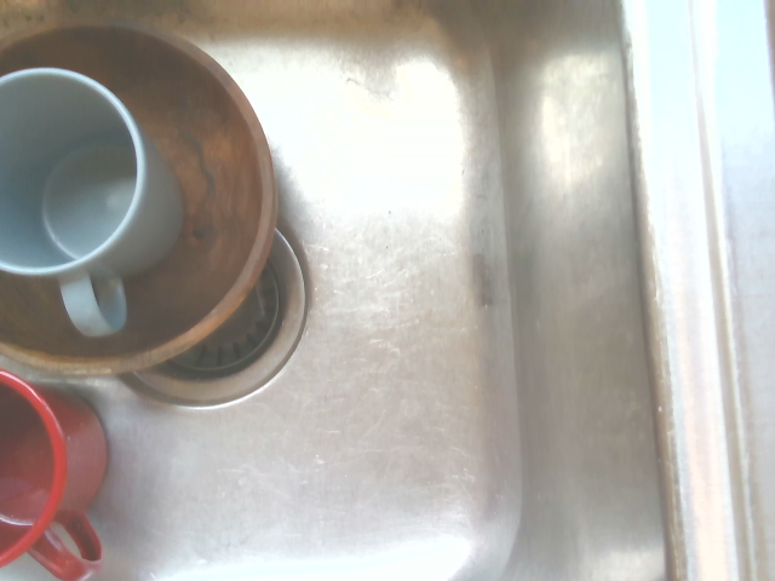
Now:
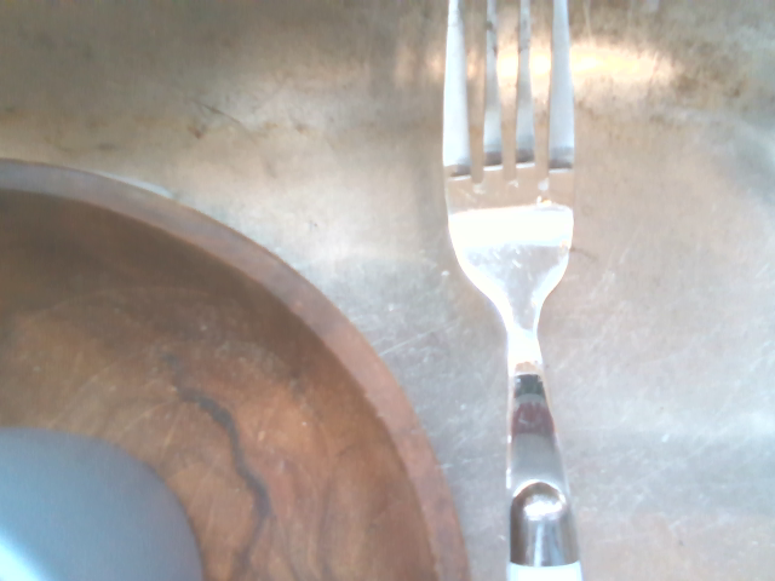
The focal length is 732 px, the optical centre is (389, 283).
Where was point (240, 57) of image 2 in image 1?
out of view
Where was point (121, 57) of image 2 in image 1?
out of view
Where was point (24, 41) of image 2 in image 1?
out of view
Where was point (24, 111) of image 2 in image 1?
out of view
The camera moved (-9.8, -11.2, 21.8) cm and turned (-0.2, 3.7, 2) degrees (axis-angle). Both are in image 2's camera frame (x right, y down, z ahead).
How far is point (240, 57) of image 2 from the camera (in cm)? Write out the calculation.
Match in image 1: out of view, so can't triangulate
Estimated depth ≈ 18.5 cm
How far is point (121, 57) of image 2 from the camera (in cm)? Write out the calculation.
Match in image 1: out of view, so can't triangulate
Estimated depth ≈ 18.4 cm
